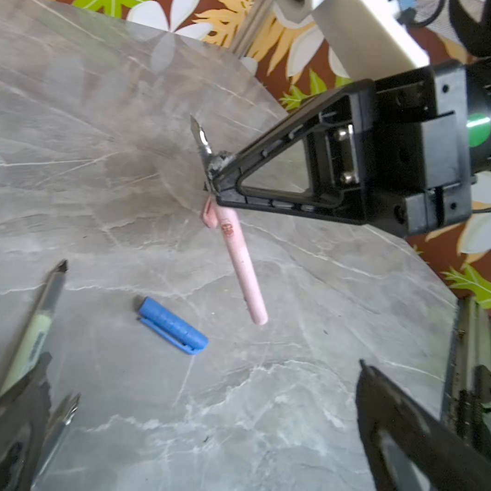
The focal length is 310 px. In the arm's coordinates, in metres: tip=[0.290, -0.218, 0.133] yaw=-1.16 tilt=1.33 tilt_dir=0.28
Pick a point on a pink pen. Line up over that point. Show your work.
Pink pen: pixel (241, 267)
Spot straight below the gripper: (90, 472)
Error right in the picture: about 0.043 m
Error up in the picture: about 0.079 m
Picture right, in the arm's axes = (cos(yaw), sin(yaw)) = (cos(-1.16), sin(-1.16)) = (0.399, -0.917)
Picture up, in the arm's axes = (-sin(yaw), cos(yaw)) = (0.917, 0.399)
Move = error right * picture right + error up * picture up = 0.043 * (0.399, -0.917) + 0.079 * (0.917, 0.399) = (0.090, -0.008) m
Target = tip + move = (0.290, -0.218) + (0.090, -0.008) = (0.380, -0.226) m
Length of the move = sqrt(0.090^2 + (-0.008)^2) = 0.090 m
Lined up before moving (within 0.02 m)? 0.090 >= 0.02, so no
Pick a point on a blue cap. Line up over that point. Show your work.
Blue cap: pixel (173, 327)
Spot straight below the gripper: (90, 472)
Error right in the picture: about 0.038 m
Error up in the picture: about 0.082 m
Picture right, in the arm's axes = (cos(yaw), sin(yaw)) = (cos(-1.16), sin(-1.16)) = (0.399, -0.917)
Picture up, in the arm's axes = (-sin(yaw), cos(yaw)) = (0.917, 0.399)
Move = error right * picture right + error up * picture up = 0.038 * (0.399, -0.917) + 0.082 * (0.917, 0.399) = (0.090, -0.002) m
Target = tip + move = (0.290, -0.218) + (0.090, -0.002) = (0.380, -0.220) m
Length of the move = sqrt(0.090^2 + (-0.002)^2) = 0.090 m
Lined up before moving (within 0.02 m)? 0.090 >= 0.02, so no
